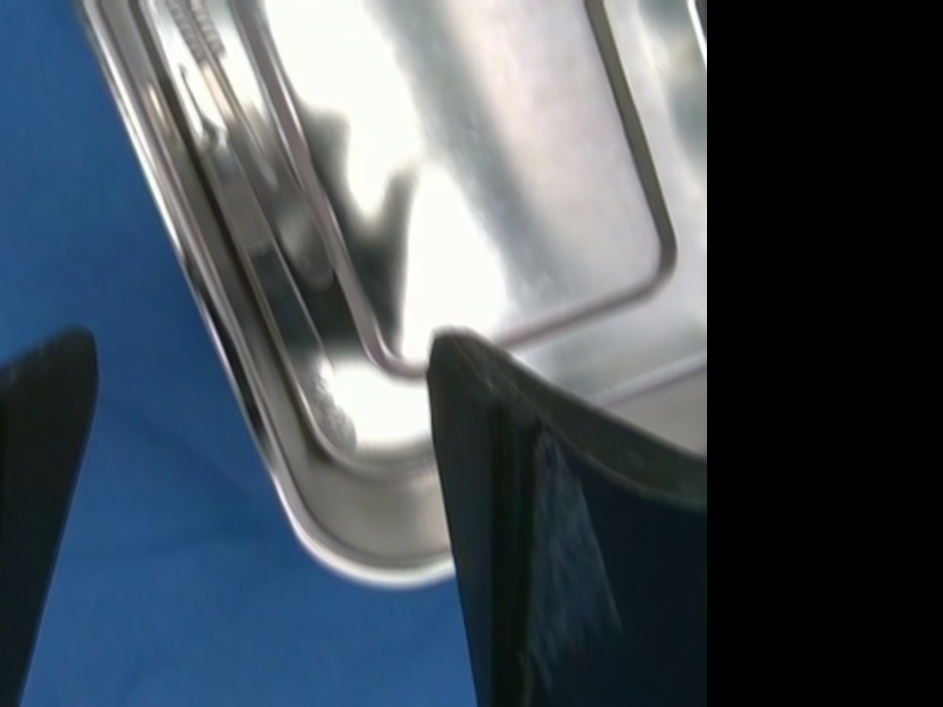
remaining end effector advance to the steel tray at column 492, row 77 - 90 mm
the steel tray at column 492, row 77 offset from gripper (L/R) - 63 mm to the right
